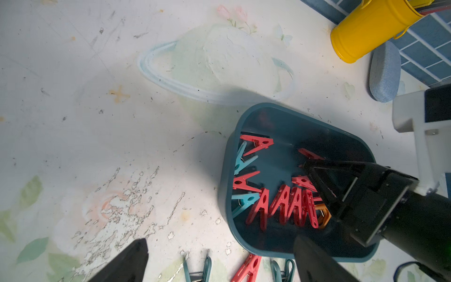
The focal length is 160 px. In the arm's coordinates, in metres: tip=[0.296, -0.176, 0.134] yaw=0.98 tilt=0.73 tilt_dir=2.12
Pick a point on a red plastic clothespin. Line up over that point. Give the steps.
Red plastic clothespin: pixel (281, 200)
Where the gripper would land: (187, 207)
Offset right in the image ≈ 0.136 m
Offset up in the image ≈ 0.005 m
Image right, in the arm's axes = (cos(yaw), sin(yaw)) = (cos(0.98), sin(0.98)) = (0.557, 0.830)
Image up, in the arm's axes = (-sin(yaw), cos(yaw)) = (-0.830, 0.557)
Move = offset right × image right + offset up × image up = 0.136 × (0.557, 0.830) + 0.005 × (-0.830, 0.557) = (0.072, 0.116) m
Goal = tip + move = (0.296, -0.176) + (0.072, 0.116) = (0.368, -0.060) m
Length of the move = √(0.072² + 0.116²) = 0.137 m
Lined up already (within 0.02 m)? 0.137 ≥ 0.02, so no
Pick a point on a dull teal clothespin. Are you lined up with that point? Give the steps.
Dull teal clothespin: pixel (240, 165)
Where the gripper would land: (187, 207)
Offset right in the image ≈ 0.070 m
Offset up in the image ≈ 0.053 m
Image right, in the arm's axes = (cos(yaw), sin(yaw)) = (cos(0.98), sin(0.98)) = (0.557, 0.830)
Image up, in the arm's axes = (-sin(yaw), cos(yaw)) = (-0.830, 0.557)
Move = offset right × image right + offset up × image up = 0.070 × (0.557, 0.830) + 0.053 × (-0.830, 0.557) = (-0.005, 0.088) m
Goal = tip + move = (0.296, -0.176) + (-0.005, 0.088) = (0.291, -0.088) m
Length of the move = √((-0.005)² + 0.088²) = 0.088 m
Lined up (within 0.02 m)? 0.088 ≥ 0.02, so no
